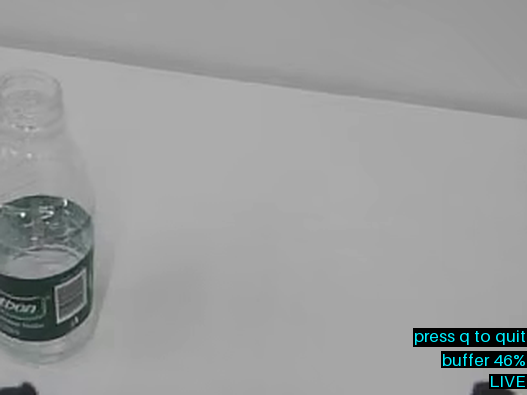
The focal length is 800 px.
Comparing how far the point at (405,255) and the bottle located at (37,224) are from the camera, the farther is the point at (405,255).
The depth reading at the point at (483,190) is sixty-three centimetres.
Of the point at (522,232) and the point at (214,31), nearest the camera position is the point at (522,232).
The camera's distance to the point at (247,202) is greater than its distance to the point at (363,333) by eight centimetres.
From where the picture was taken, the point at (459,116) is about seventy centimetres away.
